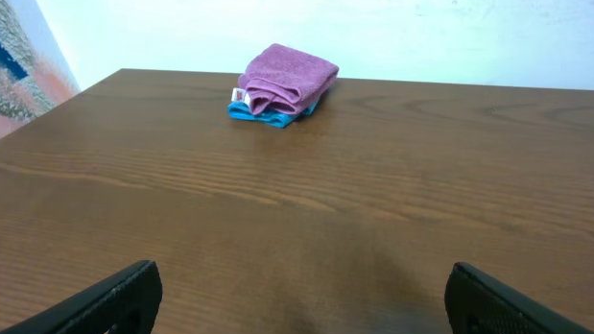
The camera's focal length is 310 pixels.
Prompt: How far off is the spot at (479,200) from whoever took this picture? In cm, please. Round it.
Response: 33 cm.

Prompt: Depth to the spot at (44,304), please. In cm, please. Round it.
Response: 26 cm.

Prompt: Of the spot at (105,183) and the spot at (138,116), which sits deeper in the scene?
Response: The spot at (138,116).

